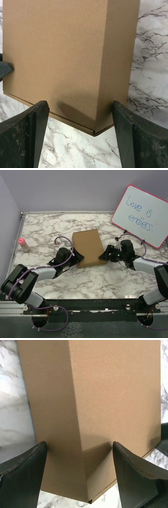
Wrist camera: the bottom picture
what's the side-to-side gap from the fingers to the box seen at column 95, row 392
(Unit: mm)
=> 14 millimeters to the right.
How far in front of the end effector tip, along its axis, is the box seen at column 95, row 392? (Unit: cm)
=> 2.4 centimeters.
